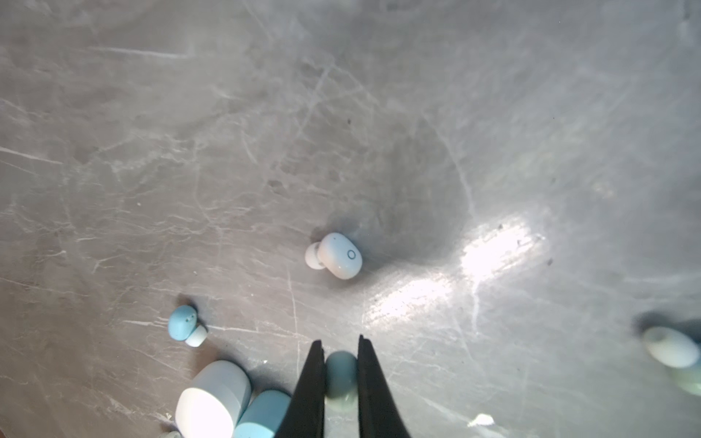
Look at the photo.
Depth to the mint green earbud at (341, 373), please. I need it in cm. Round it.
8 centimetres
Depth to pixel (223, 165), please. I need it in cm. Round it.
13 centimetres
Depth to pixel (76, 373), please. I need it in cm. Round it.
24 centimetres
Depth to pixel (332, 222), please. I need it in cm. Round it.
12 centimetres
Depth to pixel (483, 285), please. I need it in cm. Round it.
11 centimetres
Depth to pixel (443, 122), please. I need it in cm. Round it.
10 centimetres
